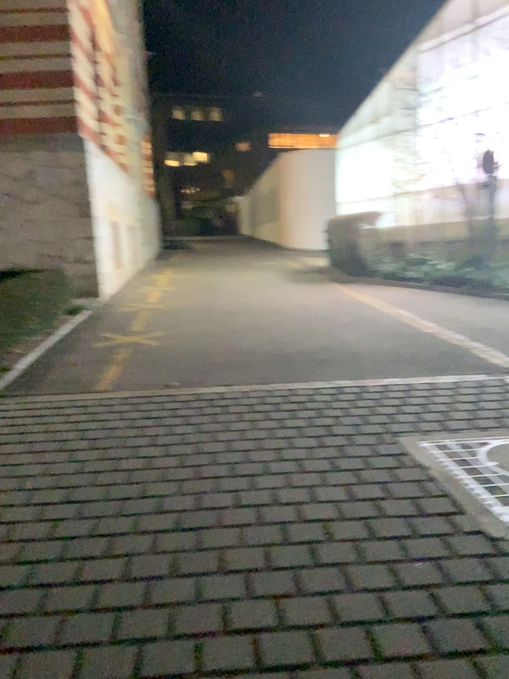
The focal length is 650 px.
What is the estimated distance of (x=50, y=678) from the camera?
2.05 m

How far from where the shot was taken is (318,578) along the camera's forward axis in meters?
2.61

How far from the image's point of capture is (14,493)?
3475 mm

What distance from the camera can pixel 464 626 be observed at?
2270mm

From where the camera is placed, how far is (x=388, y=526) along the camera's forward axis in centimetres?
303

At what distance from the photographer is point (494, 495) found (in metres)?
3.29

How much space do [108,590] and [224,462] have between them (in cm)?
141

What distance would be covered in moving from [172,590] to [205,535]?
0.47 metres

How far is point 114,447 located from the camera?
414 centimetres

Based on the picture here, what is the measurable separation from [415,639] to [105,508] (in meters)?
1.70

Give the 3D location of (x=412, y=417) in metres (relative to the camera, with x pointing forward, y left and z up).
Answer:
(4.63, -1.13, -0.55)

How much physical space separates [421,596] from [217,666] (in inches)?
33.2

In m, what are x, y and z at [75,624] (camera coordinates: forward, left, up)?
(2.33, 0.65, -1.03)

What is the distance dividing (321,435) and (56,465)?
1.69 meters

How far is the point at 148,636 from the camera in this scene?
7.38 feet

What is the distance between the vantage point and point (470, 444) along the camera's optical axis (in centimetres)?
403

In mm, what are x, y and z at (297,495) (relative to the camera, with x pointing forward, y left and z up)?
(3390, -223, -821)
